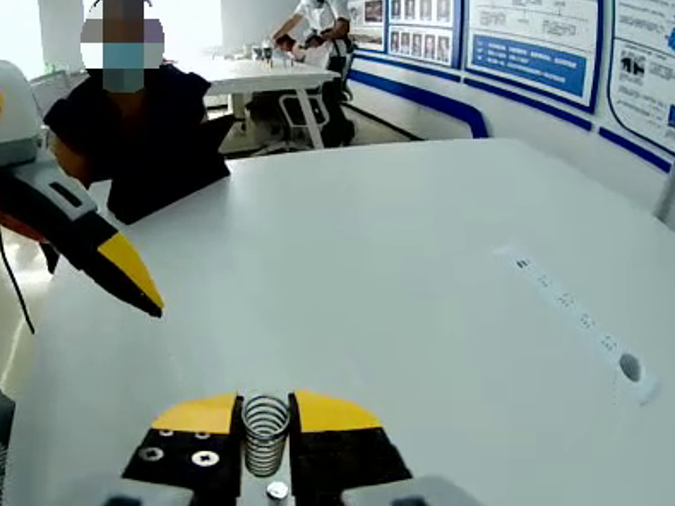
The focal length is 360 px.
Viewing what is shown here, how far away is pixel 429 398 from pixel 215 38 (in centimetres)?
449.6

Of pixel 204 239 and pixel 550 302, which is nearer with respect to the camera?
pixel 550 302

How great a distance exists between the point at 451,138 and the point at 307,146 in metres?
1.255

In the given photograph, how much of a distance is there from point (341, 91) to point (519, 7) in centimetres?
147.1

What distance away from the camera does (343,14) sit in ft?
7.248

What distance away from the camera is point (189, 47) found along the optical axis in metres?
3.509

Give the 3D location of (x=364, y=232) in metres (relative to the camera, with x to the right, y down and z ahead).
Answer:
(0.037, -0.028, 0.495)

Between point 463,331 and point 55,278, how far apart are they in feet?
1.578

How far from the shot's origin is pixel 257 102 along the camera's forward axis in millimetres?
2411

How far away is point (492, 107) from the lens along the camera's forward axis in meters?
2.349

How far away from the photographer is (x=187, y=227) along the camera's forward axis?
1.564 ft

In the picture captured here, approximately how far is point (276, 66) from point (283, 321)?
249.8 cm

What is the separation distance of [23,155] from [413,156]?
2.400 feet

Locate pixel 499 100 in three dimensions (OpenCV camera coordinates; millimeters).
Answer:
(1219, -1049, 2272)

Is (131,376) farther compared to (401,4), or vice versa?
(401,4)

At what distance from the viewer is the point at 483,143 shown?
36.33 inches

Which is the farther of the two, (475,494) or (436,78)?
(436,78)

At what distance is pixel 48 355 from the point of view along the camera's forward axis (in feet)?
0.853

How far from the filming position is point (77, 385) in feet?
0.800

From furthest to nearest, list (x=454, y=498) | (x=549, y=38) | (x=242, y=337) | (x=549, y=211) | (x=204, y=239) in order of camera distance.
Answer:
(x=549, y=38)
(x=549, y=211)
(x=204, y=239)
(x=242, y=337)
(x=454, y=498)

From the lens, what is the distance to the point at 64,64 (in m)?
2.925

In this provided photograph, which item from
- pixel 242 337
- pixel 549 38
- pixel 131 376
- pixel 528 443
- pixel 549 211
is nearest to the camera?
pixel 528 443

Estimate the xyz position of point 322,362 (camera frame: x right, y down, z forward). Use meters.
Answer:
(-0.010, 0.096, 0.309)
